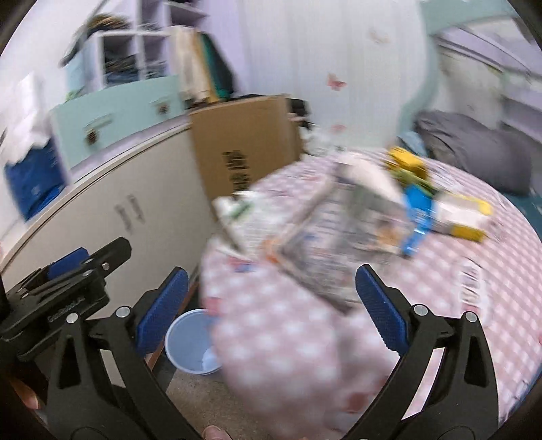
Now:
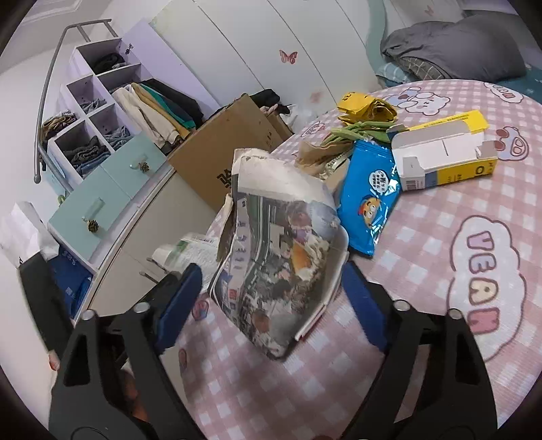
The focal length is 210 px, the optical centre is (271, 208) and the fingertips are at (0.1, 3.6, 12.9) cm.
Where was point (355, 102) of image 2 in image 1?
[406, 157]
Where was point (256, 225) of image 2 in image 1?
[354, 207]
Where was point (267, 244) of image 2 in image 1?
[357, 222]
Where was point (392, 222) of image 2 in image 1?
[421, 244]
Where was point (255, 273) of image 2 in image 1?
[343, 240]
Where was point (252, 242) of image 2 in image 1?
[344, 217]
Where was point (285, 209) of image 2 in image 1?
[385, 203]
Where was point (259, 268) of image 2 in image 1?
[347, 237]
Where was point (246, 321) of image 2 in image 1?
[326, 275]
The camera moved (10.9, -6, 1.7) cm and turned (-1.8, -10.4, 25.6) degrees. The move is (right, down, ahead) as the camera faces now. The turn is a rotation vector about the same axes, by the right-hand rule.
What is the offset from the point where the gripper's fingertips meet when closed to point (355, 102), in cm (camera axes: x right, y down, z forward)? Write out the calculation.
In image 1: (406, 157)
Lens distortion: too large to triangulate
Depth by eye ≈ 24.0 cm
Right of the camera ≈ 11.2 cm
Down from the camera ≈ -14.3 cm
Offset = (right, down, depth) - fingertips = (11.2, -14.3, 24.0) - (0.1, 3.6, 12.9) = (11.1, -17.9, 11.1) cm
Would closing now pinch that exact spot? no
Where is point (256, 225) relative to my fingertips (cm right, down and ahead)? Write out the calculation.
In image 1: (354, 207)
Lens distortion: small
Without the rotation = (354, 207) rotated by (1.8, 10.4, -25.6) degrees = (390, 152)
Disparity in x = 390 - 256 = 134 px
Pixels from centre = 390 - 271 = 119 px
Depth = (focal length × move right - pixels from centre × move ahead) / disparity = (210 × 10.9 - 119 × 1.7) / 134 = (2289 - 202.3) / 134 = 2086.7 / 134 = 15.6 cm
Right of the camera = (x - centre x) × depth / focal length = (256 - 271) × 15.6 / 210 = -1.1 cm
Down from the camera = (y - centre y) × depth / focal length = (225 - 208) × 15.6 / 210 = 1.3 cm
Offset = (right, down, depth) - fingertips = (-1.1, 1.3, 15.6) - (0.1, 3.6, 12.9) = (-1.2, -2.3, 2.7) cm
Would closing now pinch that exact spot? no
